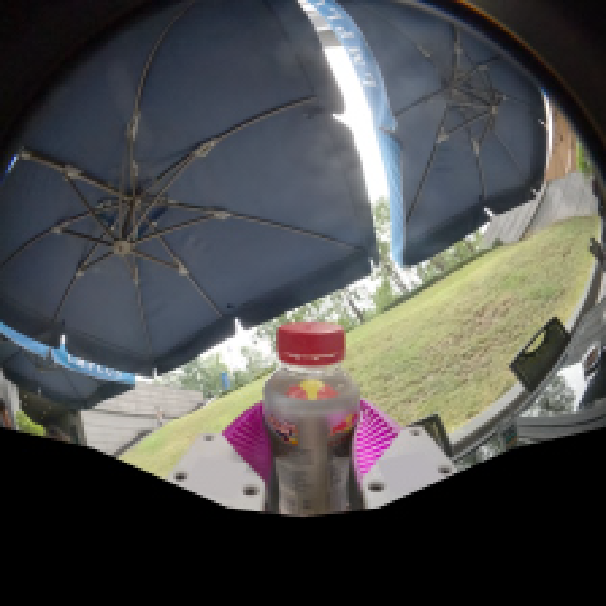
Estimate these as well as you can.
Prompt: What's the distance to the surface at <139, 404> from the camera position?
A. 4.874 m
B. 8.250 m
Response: A.

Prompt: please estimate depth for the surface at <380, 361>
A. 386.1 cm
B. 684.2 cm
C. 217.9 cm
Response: A.

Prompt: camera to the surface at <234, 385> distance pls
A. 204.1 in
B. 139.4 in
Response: A.

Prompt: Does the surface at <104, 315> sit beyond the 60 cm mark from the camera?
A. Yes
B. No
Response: A.

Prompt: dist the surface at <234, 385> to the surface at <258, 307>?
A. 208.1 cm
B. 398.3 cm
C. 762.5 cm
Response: B.

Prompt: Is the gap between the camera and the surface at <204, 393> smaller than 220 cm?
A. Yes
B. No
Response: B.

